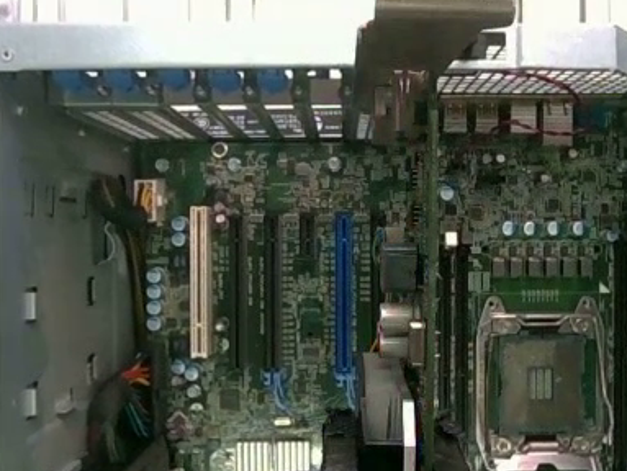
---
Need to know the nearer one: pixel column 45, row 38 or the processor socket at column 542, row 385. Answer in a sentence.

In this photo, of pixel column 45, row 38 and the processor socket at column 542, row 385, the one closer to the camera is pixel column 45, row 38.

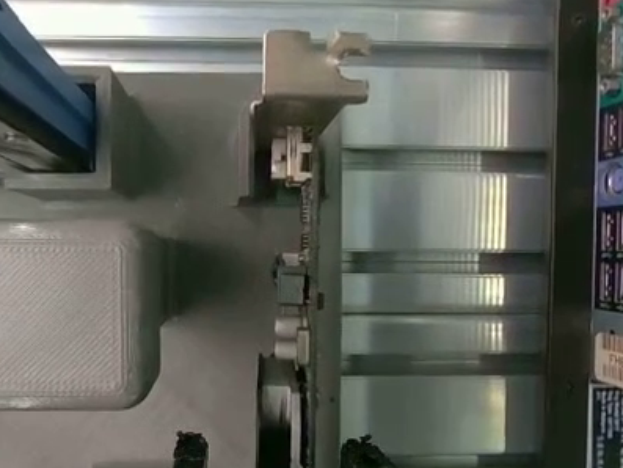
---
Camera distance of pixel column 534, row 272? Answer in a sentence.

From the look of it, pixel column 534, row 272 is 25.0 cm from the camera.

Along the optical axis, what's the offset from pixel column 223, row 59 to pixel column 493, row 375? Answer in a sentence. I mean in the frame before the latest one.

Taking pixel column 223, row 59 as the reference, pixel column 493, row 375 is farther away by 14.0 cm.

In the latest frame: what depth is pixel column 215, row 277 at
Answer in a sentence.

The image puts pixel column 215, row 277 at a depth of 23.0 cm.

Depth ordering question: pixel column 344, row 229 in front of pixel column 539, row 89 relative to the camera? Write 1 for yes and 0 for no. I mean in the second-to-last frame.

0

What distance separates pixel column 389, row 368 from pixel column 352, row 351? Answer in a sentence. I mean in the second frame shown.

The Euclidean distance from pixel column 389, row 368 to pixel column 352, row 351 measures 1.6 cm.

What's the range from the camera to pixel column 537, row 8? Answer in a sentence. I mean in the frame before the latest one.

Along the camera's viewing axis, pixel column 537, row 8 is 39.0 cm out.

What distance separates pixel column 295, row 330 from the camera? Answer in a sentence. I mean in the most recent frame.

The range from the camera to pixel column 295, row 330 is 15.8 cm.

